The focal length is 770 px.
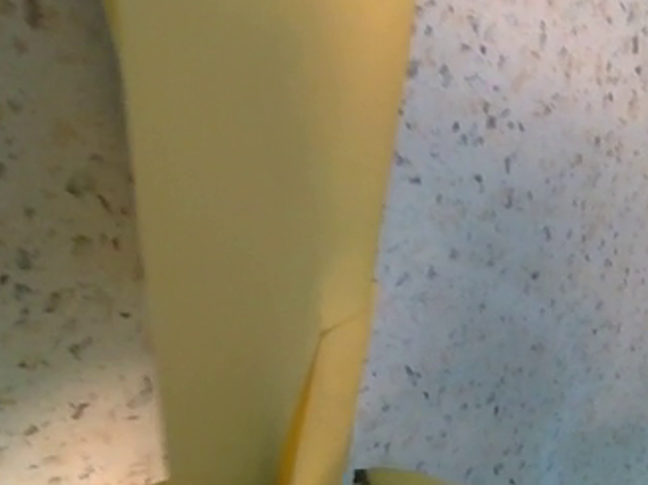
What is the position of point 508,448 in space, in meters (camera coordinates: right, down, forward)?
(0.049, 0.054, 0.207)

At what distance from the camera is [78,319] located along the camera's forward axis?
0.104 m

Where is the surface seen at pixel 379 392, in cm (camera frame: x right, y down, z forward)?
(1.1, 3.0, 15.8)

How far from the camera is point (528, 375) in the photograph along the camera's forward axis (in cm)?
20.2

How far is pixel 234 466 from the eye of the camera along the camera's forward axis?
0.283 feet

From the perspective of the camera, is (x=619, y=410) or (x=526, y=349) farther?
(x=619, y=410)

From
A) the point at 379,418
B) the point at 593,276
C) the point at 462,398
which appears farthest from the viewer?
the point at 593,276

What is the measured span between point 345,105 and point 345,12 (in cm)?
1.4

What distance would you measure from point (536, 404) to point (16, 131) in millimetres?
163

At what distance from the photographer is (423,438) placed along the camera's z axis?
0.575 ft

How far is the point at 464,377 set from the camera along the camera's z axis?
0.181m

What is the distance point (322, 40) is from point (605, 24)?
0.318 feet

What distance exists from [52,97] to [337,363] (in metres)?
0.070

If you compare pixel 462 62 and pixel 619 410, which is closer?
pixel 462 62

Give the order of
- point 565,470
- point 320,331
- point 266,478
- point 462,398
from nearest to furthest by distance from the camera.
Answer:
point 266,478 < point 320,331 < point 462,398 < point 565,470

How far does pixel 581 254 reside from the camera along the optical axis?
0.204 metres

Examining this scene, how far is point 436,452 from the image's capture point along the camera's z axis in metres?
0.182

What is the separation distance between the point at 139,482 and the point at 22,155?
0.185 ft

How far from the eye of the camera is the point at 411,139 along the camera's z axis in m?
0.141

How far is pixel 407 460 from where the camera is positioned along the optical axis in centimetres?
17.4

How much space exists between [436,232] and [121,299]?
7.0 cm

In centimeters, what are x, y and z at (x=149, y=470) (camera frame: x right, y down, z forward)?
(-2.7, 3.6, 12.1)
